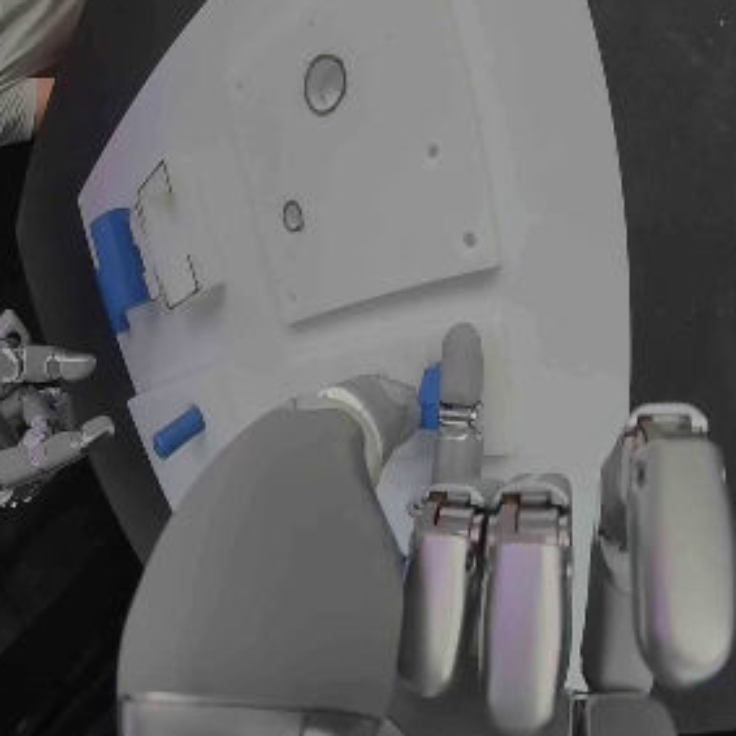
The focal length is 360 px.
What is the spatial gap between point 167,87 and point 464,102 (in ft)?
0.595

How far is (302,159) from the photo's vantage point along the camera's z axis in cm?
14.9

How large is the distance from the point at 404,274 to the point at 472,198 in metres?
0.037

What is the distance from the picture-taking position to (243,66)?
0.486ft

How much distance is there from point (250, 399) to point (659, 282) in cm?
22.3

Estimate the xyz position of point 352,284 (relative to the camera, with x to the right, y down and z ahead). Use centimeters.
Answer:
(-0.7, -3.0, 15.7)

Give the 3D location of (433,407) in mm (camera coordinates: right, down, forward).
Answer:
(26, 12, 139)

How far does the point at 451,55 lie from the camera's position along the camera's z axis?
11.2 cm

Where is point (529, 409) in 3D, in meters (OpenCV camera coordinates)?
(0.069, 0.013, 0.141)

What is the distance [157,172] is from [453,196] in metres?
0.164

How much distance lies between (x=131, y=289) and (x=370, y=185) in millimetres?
183

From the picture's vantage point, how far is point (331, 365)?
6.92 inches

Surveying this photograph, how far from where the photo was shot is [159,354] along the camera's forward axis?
0.853 ft

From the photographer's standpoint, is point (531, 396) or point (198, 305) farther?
point (198, 305)

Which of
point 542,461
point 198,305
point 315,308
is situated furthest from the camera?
point 198,305

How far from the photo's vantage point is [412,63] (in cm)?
11.8

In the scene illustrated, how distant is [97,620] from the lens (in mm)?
734

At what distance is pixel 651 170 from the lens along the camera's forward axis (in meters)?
0.096

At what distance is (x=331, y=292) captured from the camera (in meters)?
0.163

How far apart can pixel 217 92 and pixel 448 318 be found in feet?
0.515

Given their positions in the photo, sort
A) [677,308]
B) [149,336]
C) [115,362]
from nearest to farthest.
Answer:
1. [677,308]
2. [149,336]
3. [115,362]

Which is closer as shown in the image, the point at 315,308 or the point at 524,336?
the point at 524,336

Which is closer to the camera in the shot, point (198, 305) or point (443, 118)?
point (443, 118)
